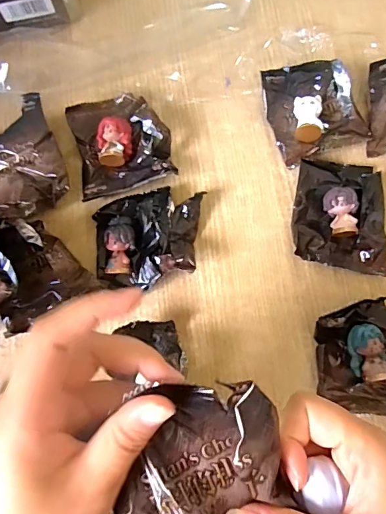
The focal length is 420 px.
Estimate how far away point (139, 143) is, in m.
0.340
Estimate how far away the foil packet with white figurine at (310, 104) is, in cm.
36.2
